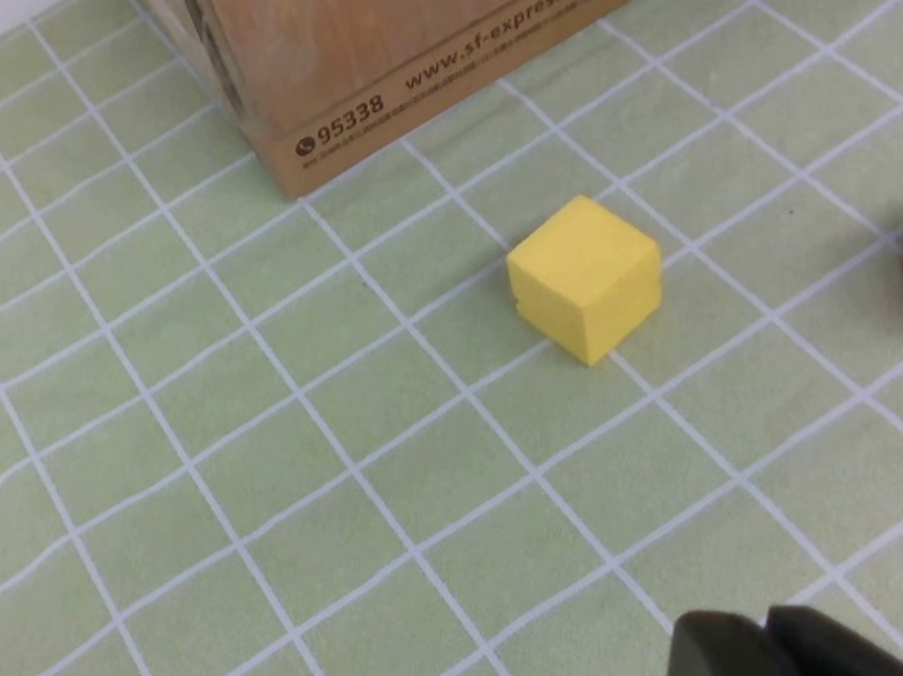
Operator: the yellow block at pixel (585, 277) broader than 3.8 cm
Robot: Yep
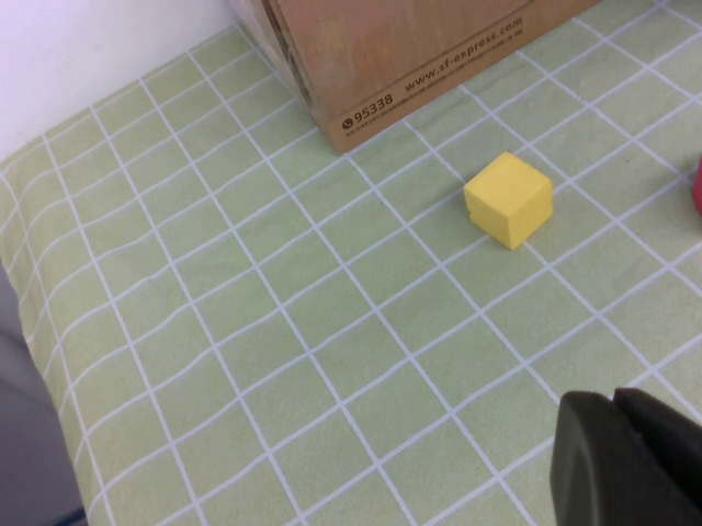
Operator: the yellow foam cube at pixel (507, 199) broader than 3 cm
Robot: Yep
